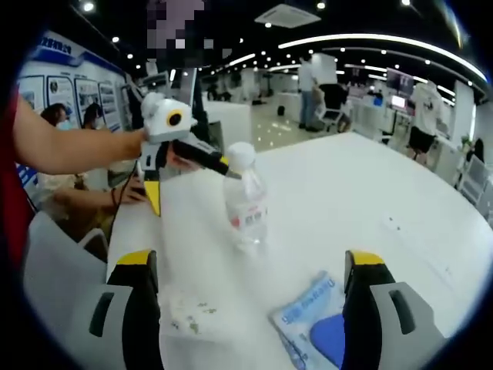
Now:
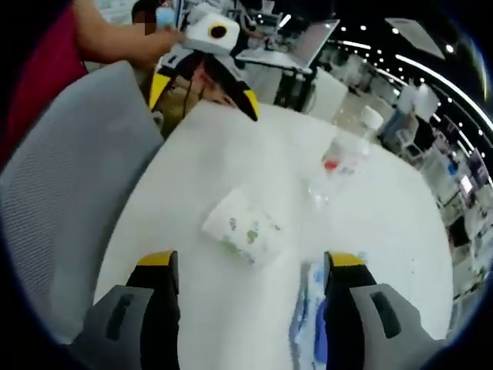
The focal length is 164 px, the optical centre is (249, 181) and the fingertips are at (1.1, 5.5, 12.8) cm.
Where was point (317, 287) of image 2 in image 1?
[294, 328]
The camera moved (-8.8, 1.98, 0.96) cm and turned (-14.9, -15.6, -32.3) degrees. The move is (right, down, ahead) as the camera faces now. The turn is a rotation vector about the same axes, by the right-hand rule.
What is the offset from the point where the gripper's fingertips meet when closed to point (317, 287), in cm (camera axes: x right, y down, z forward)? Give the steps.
Same point in image 1: (294, 328)
Lens distortion: too large to triangulate
Estimated depth ≈ 16.5 cm
Right of the camera ≈ 8.8 cm
Down from the camera ≈ 13.7 cm
From the fingertips = (right, down, depth) − fingertips = (8.8, 13.7, 16.5) − (1.1, 5.5, 12.8) = (7.7, 8.2, 3.7) cm
Between the fingers? no
